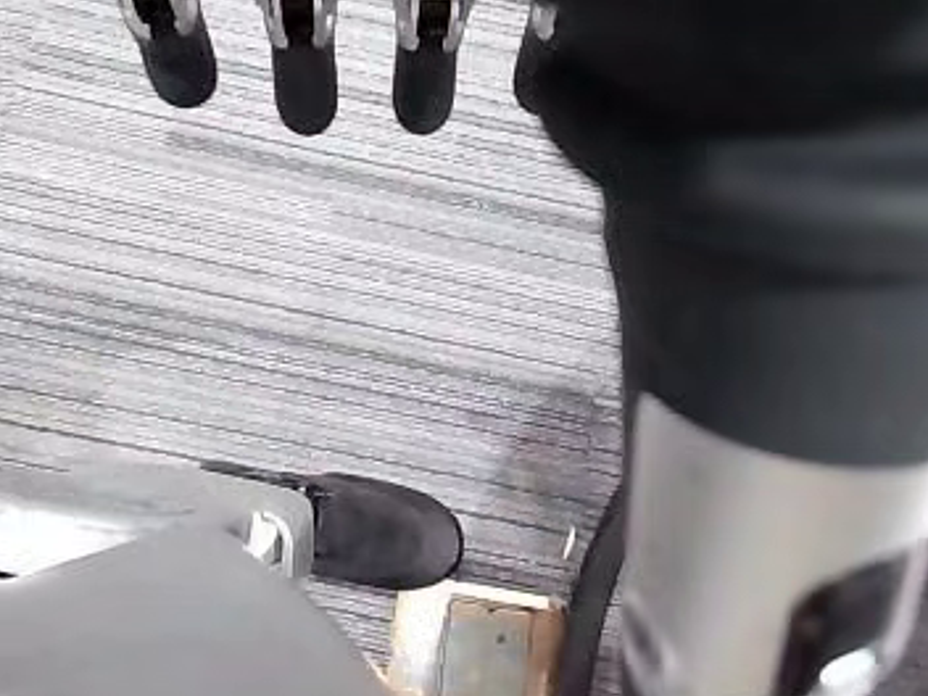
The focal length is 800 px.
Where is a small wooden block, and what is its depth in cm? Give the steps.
Location: (470, 668)
Edge pixels: (389, 669), (548, 689)
Size in pixels = √((548 − 389)² + (689 − 669)²) = 160 px
Real size ≈ 10.1 cm
Depth = focal length × real size ÷ size in pixels = 800 × 10.1 ÷ 160 = 50.5 cm
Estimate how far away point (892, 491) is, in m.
0.069
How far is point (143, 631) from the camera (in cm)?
12.4
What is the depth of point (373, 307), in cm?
56.2
